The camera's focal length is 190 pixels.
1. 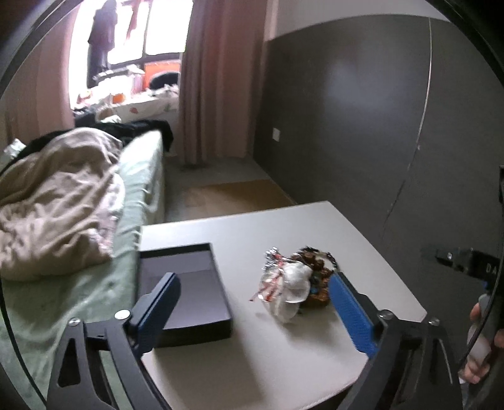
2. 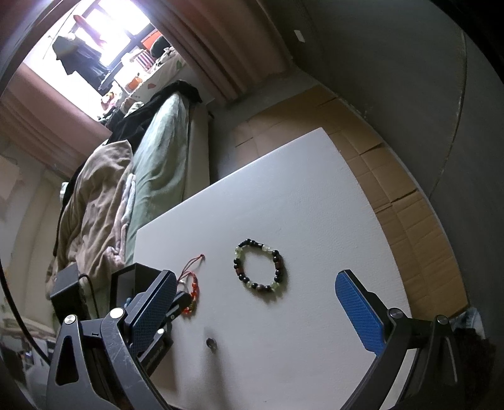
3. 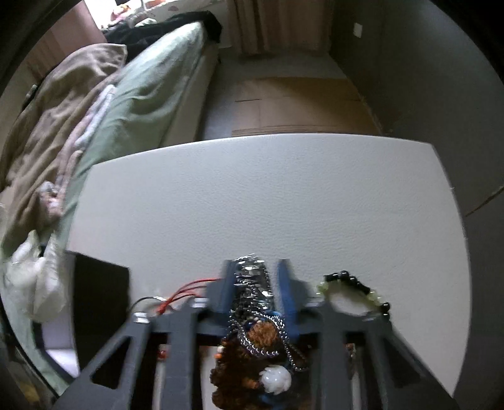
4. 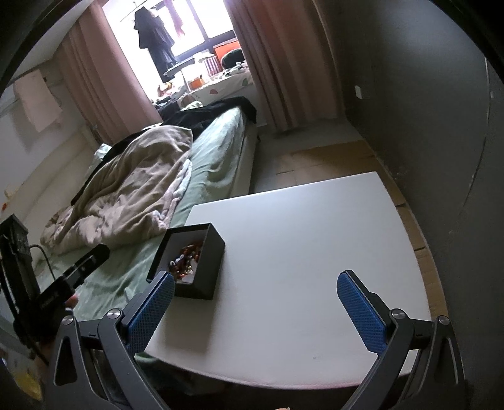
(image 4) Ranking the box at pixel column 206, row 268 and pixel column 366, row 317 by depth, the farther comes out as the box at pixel column 206, row 268.
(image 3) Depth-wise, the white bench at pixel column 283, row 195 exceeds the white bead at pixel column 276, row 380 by 0.070 m.
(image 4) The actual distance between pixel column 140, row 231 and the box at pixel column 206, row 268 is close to 0.276 m.
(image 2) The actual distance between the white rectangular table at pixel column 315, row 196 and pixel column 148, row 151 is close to 0.674 m.
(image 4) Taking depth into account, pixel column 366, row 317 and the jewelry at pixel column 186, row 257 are 0.294 m apart.
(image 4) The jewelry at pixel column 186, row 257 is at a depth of 0.310 m.
